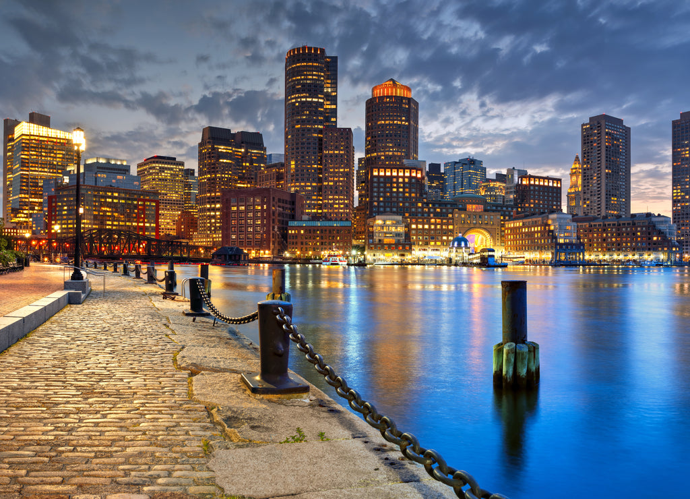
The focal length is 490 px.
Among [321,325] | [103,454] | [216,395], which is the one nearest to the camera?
[103,454]

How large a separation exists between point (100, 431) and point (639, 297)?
175ft

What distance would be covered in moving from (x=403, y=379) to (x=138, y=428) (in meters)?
8.64

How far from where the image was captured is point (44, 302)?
634 inches

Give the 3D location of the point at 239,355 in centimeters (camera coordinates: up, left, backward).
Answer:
(-264, 264, -1222)

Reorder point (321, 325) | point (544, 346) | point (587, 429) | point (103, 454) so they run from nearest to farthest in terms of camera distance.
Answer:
point (103, 454) < point (587, 429) < point (544, 346) < point (321, 325)

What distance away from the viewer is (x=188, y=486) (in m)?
4.58

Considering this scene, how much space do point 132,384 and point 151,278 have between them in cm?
3783

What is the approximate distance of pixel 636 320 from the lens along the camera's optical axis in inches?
1145

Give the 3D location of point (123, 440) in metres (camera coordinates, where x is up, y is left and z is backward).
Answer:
(-2.26, 2.62, -5.77)

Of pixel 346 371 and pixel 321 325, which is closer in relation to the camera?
pixel 346 371

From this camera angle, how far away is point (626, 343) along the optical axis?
2095 centimetres

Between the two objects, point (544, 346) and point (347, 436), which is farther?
point (544, 346)

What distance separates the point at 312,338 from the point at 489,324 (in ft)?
35.2

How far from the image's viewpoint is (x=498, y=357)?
12555 millimetres

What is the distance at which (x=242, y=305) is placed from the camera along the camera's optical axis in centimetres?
3338

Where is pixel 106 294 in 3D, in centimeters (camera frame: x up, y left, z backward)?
(-253, 1351, -2764)

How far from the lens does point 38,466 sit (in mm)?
4953

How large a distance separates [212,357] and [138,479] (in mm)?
6751

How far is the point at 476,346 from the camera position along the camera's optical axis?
19359 millimetres

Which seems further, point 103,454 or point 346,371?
point 346,371

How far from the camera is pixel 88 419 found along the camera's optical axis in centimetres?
651

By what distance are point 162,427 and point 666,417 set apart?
10677mm
